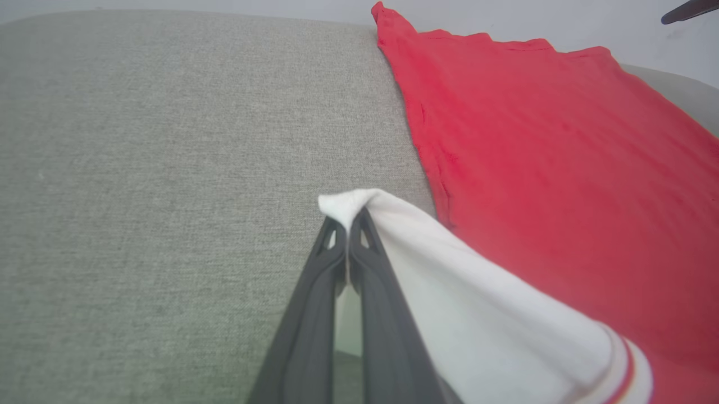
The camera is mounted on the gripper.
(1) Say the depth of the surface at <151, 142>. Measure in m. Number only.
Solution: 0.162
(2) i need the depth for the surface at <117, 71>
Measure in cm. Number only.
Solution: 20.2
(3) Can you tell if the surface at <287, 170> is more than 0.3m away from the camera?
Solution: Nope
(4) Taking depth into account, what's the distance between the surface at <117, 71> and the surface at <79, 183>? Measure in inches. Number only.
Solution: 4.4
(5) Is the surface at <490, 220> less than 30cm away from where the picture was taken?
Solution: Yep
